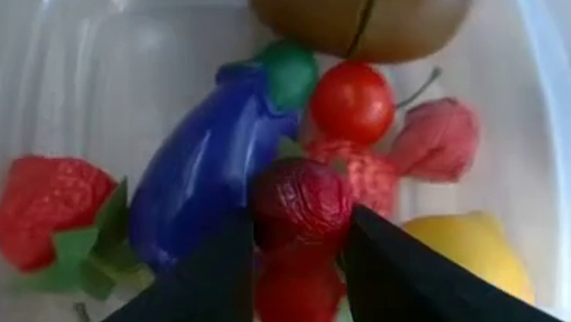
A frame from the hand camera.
**Question:** What's the range from the camera to the surface at 493,210?
**Answer:** 17.9 cm

**Question:** Depth to the surface at 506,251, please.
**Answer:** 12.6 cm

**Question:** the depth at the surface at 105,21?
**Answer:** 15.6 cm

